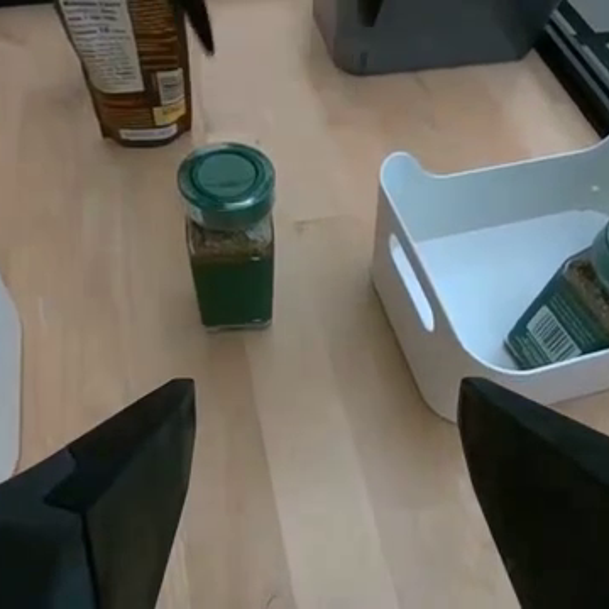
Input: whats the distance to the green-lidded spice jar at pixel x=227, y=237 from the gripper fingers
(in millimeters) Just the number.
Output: 159
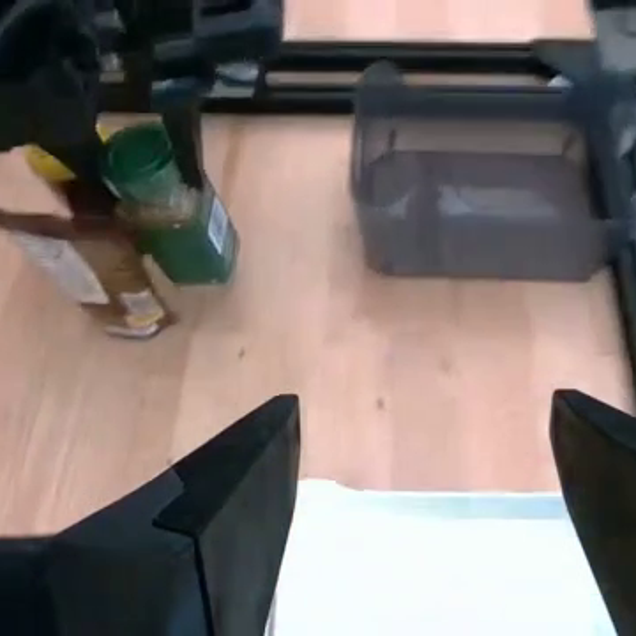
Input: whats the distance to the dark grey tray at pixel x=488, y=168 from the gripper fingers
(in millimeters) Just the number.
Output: 401
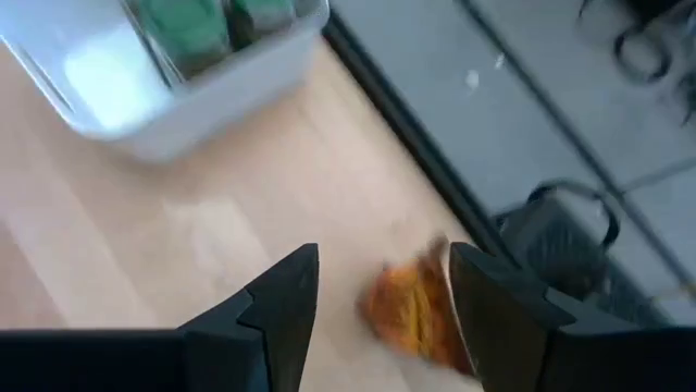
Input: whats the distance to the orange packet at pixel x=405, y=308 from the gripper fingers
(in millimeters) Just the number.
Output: 117
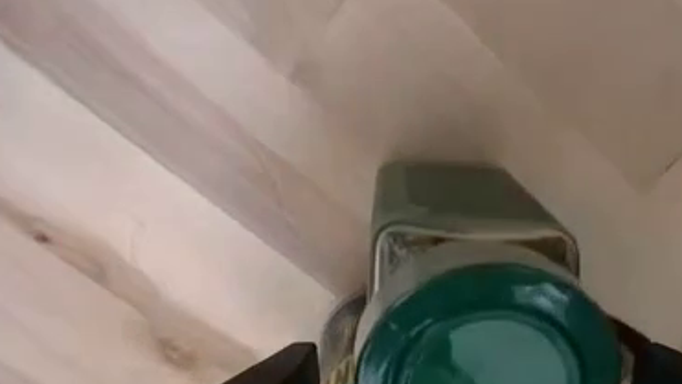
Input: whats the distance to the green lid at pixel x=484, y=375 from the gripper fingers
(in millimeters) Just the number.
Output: 14
